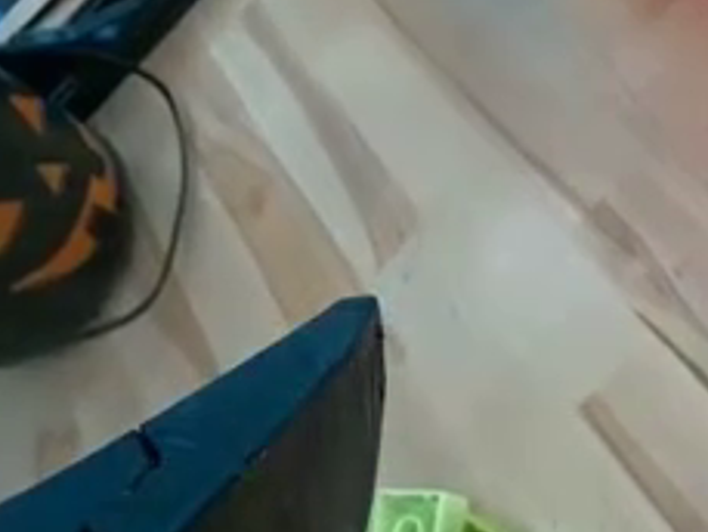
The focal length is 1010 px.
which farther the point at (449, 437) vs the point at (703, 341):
the point at (449, 437)
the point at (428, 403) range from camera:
0.449 meters
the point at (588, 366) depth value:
0.403 meters
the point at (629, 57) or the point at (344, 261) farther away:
the point at (344, 261)
